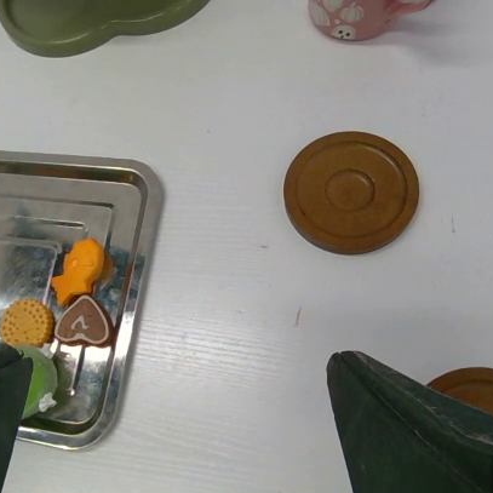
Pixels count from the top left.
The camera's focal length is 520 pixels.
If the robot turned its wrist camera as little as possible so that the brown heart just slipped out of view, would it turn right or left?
right
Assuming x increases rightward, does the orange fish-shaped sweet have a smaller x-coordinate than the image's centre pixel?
yes
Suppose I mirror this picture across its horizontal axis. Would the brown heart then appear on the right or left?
left
